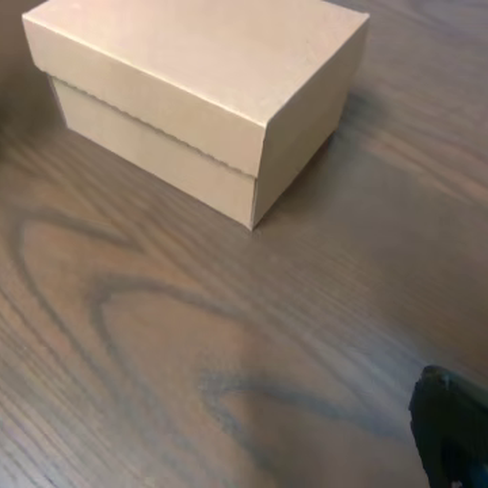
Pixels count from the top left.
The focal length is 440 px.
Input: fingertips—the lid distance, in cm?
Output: My estimate: 21.7 cm.
